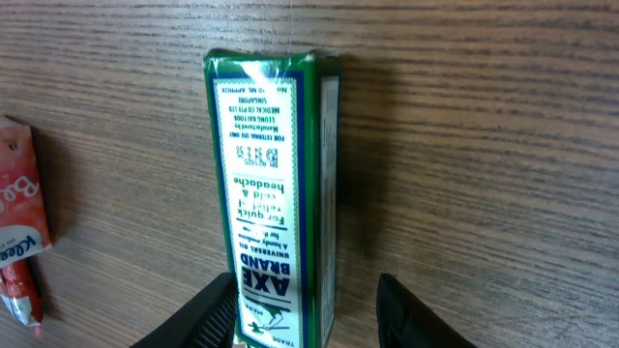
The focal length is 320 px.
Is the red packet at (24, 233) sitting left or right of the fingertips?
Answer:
Left.
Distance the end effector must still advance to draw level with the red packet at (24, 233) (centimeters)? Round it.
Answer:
6 centimeters.
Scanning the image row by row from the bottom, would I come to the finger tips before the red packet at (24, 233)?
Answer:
Yes.
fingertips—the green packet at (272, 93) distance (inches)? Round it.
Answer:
2 inches.
